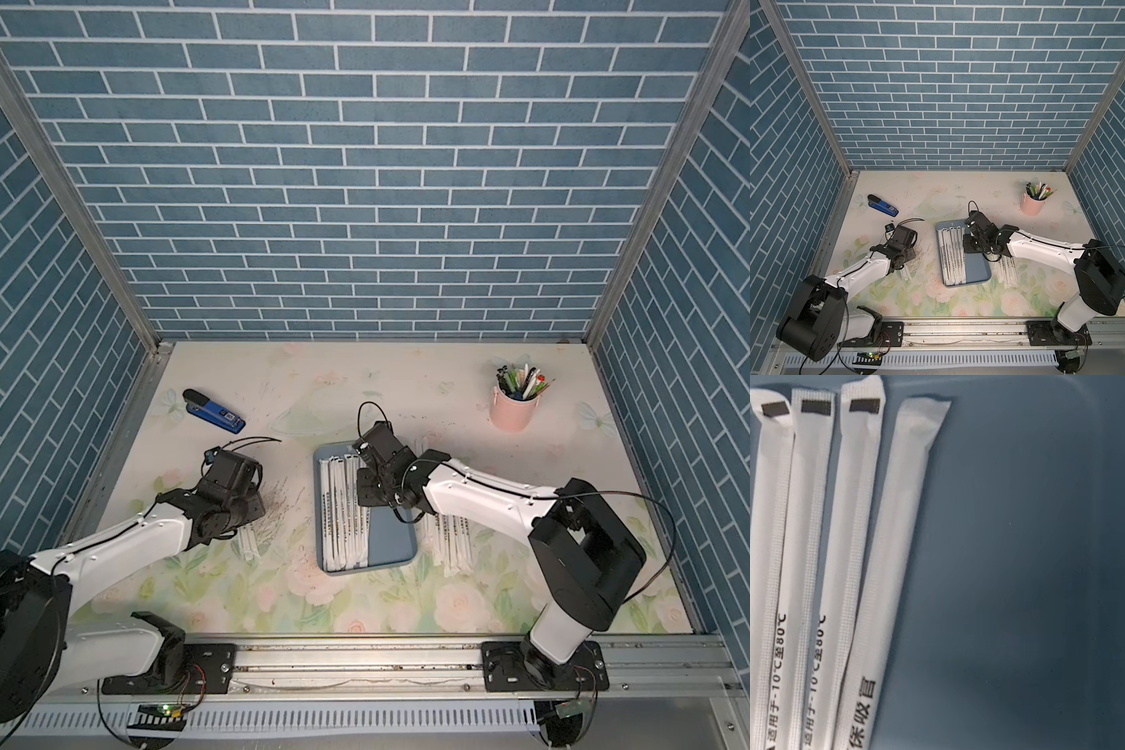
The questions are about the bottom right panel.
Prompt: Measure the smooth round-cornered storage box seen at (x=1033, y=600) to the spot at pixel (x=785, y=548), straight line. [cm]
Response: Roughly 8.1 cm

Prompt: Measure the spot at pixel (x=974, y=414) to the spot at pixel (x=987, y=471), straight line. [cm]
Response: Roughly 1.8 cm

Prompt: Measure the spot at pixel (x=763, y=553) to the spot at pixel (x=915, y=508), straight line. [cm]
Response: Roughly 5.4 cm

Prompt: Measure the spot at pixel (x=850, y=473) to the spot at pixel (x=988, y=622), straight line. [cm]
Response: Roughly 6.3 cm

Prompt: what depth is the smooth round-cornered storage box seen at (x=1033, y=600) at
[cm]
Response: Roughly 16.1 cm

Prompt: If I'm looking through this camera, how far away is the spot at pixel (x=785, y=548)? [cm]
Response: Roughly 15.8 cm

